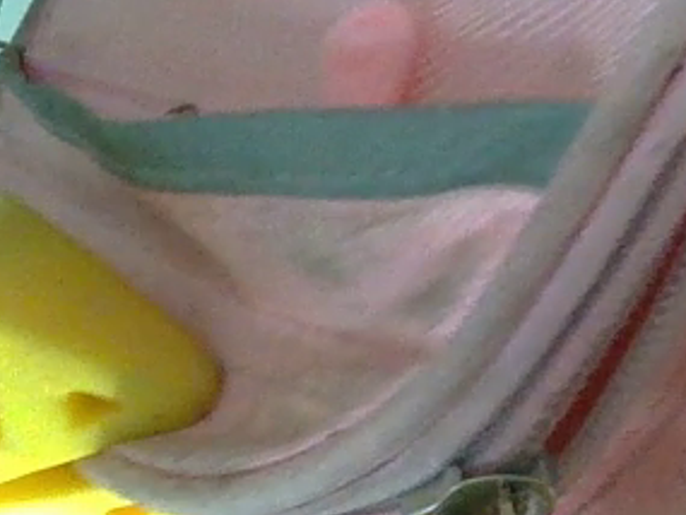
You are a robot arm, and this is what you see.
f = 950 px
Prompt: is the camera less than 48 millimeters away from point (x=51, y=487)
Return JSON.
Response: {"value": false}

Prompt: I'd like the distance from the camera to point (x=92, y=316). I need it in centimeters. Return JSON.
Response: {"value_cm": 12.1}

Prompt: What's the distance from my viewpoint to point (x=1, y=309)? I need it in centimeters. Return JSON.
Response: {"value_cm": 11.1}

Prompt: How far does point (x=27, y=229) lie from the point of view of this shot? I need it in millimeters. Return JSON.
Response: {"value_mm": 129}

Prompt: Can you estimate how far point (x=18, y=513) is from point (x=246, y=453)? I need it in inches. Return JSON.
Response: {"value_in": 1.1}

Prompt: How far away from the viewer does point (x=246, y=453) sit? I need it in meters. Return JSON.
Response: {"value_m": 0.110}

